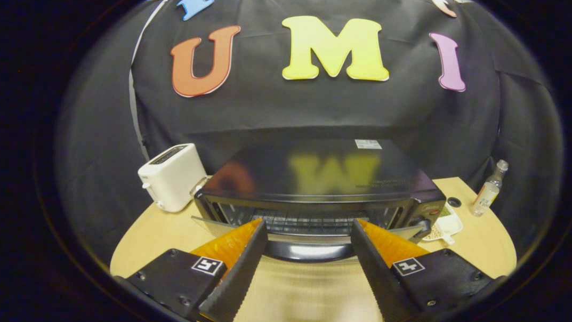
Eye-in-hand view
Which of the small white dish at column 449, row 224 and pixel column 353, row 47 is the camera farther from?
Pixel column 353, row 47

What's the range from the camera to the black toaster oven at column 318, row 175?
22.9cm

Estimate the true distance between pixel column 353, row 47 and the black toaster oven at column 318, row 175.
50.8cm

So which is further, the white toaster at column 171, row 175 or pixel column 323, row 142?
The white toaster at column 171, row 175

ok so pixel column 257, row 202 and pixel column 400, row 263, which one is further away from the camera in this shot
Pixel column 257, row 202

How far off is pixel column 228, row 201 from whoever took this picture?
20.3cm

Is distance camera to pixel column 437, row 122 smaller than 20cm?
Nope

